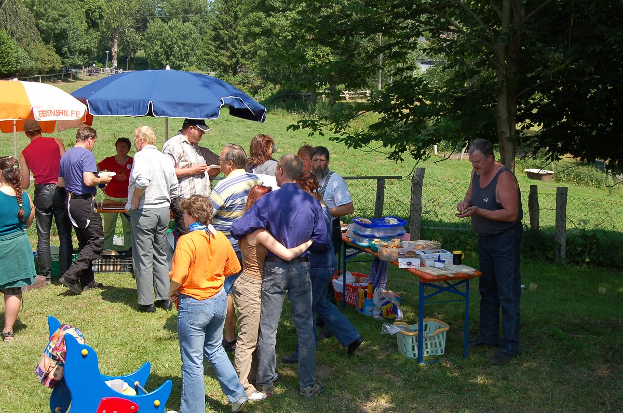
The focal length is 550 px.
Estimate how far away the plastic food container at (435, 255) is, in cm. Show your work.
Edge pixels: (416, 252), (452, 256)
Real span ≈ 32.8 cm
Span in the image = √((452 − 416)² + (256 − 252)²) = 36 px
Distance from the camera = focal length × real span / span in the image = 550 × 32.8 / 36 = 501.1 cm
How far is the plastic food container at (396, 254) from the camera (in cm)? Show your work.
Edge pixels: (378, 249), (413, 251)
Real span ≈ 33.0 cm
Span in the image = √((413 − 378)² + (251 − 249)²) = 35 px
Distance from the camera = focal length × real span / span in the image = 550 × 33.0 / 35 = 518.6 cm
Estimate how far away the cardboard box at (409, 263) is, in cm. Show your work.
Edge pixels: (398, 263), (420, 263)
Real span ≈ 20.0 cm
Span in the image = 420 − 398 = 22 px
Distance from the camera = focal length × real span / span in the image = 550 × 20.0 / 22 = 500.0 cm
